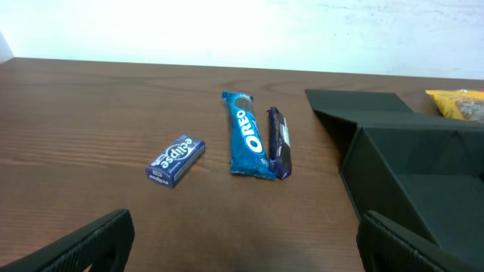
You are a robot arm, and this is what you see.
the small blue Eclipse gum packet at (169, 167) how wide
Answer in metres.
It measures about 0.040 m.

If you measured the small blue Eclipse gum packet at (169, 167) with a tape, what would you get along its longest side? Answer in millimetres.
79 mm.

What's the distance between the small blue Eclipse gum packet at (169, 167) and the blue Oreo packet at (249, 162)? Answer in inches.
Roughly 3.8 in.

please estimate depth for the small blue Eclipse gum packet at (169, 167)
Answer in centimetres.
29.6 cm or so.

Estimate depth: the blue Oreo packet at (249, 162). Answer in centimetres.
Maybe 30.0 cm.

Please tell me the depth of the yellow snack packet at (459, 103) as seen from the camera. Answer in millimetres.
Roughly 448 mm.

